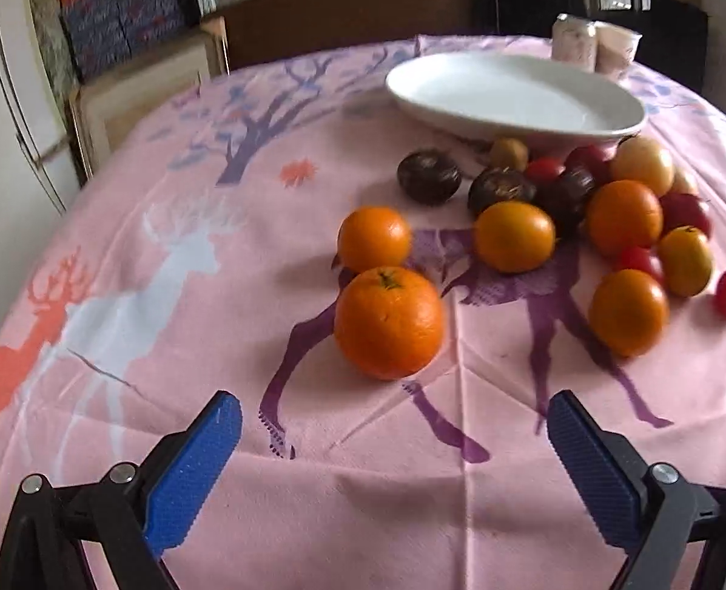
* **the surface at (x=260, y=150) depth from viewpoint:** 313 mm.
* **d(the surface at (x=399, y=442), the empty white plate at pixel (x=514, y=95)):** 364 mm.
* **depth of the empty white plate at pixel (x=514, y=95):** 332 mm.
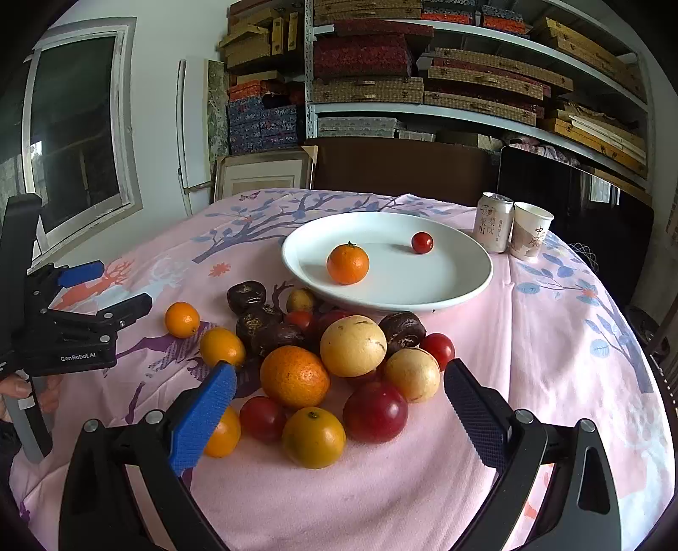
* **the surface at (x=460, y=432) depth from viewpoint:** 143 mm.
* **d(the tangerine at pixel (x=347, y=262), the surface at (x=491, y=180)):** 1030 mm.
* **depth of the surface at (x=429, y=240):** 335 mm.
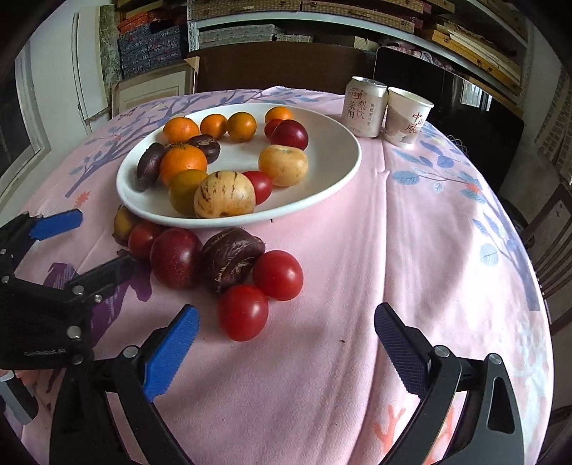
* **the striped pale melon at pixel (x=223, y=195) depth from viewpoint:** 122 mm.
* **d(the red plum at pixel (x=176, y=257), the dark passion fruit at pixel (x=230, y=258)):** 34 mm.
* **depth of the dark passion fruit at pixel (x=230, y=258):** 116 mm.
